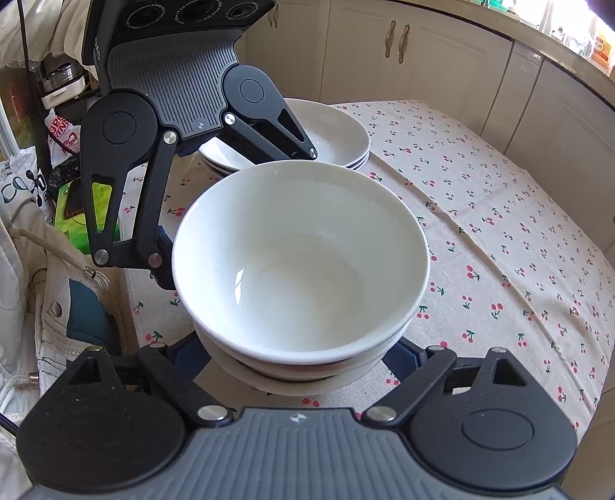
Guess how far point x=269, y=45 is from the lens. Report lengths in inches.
I'd say 49.4 inches.
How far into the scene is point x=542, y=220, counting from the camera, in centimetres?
Close to 29.6 centimetres.
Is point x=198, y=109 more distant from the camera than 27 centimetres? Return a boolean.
false
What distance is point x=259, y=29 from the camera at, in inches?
I'd say 49.2 inches.
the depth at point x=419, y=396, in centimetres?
Estimated at 6.2 centimetres.
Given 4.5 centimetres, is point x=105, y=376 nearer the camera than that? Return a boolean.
false
